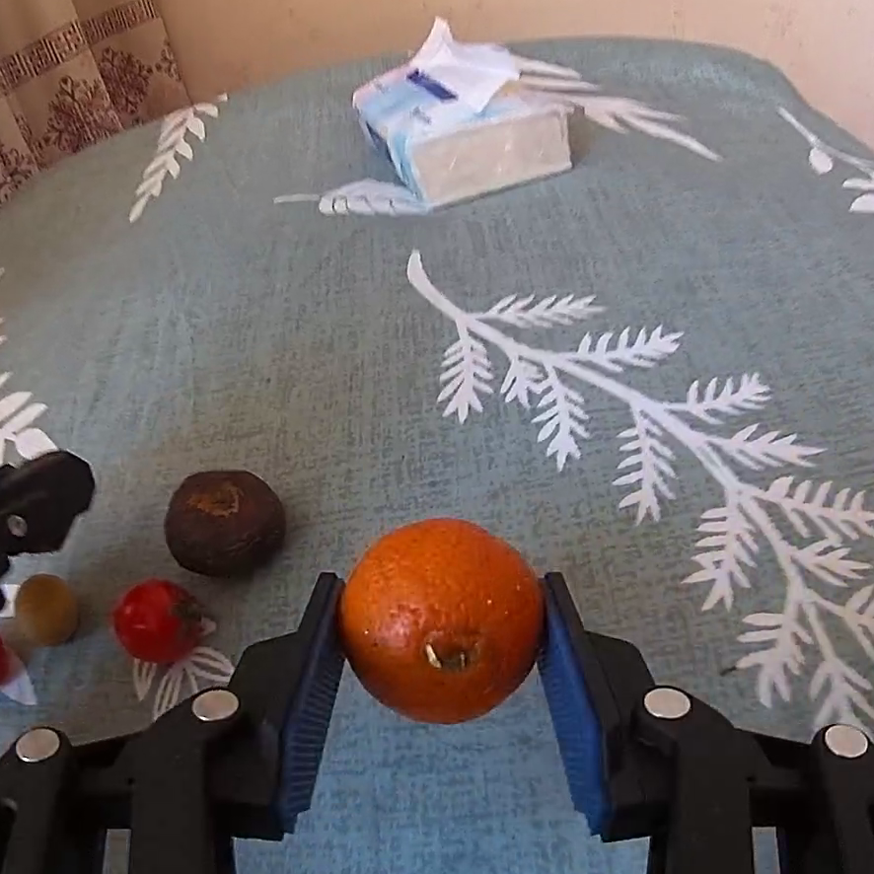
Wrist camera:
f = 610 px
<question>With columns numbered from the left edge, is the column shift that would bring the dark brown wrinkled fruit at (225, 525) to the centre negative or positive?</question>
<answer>Positive</answer>
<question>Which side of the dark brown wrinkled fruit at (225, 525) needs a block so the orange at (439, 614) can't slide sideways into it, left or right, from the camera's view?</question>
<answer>Right</answer>
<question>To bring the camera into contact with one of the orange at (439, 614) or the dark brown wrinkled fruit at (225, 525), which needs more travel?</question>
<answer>The dark brown wrinkled fruit</answer>
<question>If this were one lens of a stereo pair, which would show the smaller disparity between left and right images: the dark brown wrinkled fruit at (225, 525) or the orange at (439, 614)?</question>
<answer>The dark brown wrinkled fruit</answer>
